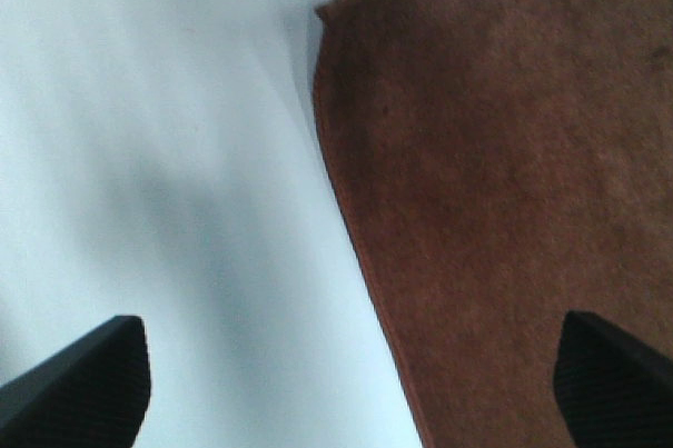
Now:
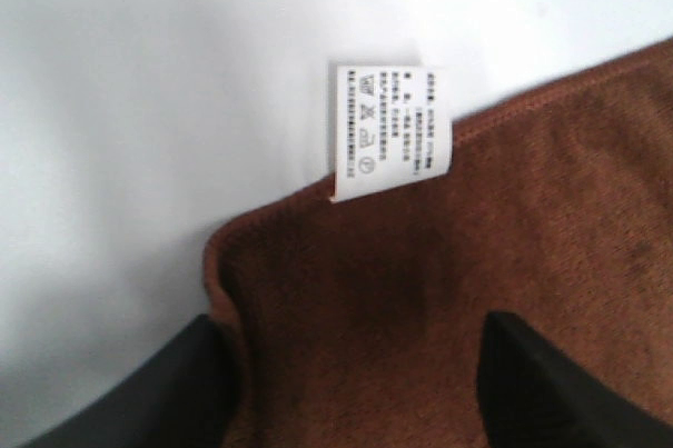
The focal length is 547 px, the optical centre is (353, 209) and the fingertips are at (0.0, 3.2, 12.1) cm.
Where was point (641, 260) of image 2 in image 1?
[660, 60]
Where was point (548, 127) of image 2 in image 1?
out of view
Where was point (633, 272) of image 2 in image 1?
[653, 69]
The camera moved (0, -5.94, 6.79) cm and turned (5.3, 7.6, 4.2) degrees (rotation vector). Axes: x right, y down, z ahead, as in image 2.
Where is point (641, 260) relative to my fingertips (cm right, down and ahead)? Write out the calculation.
In image 1: (660, 60)
Lens distortion: small
Without the rotation = (660, 60) rotated by (-5.3, -7.6, -4.2) degrees = (557, 103)
Shift in y = 103 - 260 = -157 px
Pixels from centre = 103 - 209 = -106 px
Depth = (focal length · move down - pixels from centre · move ahead) / shift = (547 · (-5.94) - (-106) · 6.79) / (-157) = (-3249.18 - (-719.74)) / (-157) = -2529.44 / (-157) = 16.1 cm
Right of the camera = (x - centre x) · depth / focal length = (641 - 353) · 16.1 / 547 = 8.5 cm
Down from the camera = (y - centre y) · depth / focal length = (260 - 209) · 16.1 / 547 = 1.5 cm
From the fingertips = (right, down, depth) - fingertips = (8.5, 1.5, 16.1) - (0.0, 3.2, 12.1) = (8.5, -1.7, 4.0) cm
Would the fingertips close on that exact spot? no
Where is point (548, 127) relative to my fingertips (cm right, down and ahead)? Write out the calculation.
In image 1: out of view, so can't triangulate
Depth ≈ 15.0 cm
Right of the camera = (x - centre x) · depth / focal length = (548 - 353) · 15.0 / 547 = 5.3 cm
Down from the camera = (y - centre y) · depth / focal length = (127 - 209) · 15.0 / 547 = -2.2 cm
From the fingertips = (right, down, depth) - fingertips = (5.3, -2.2, 15.0) - (0.0, 3.2, 12.1) = (5.3, -5.4, 2.9) cm
Would the fingertips close on that exact spot? no
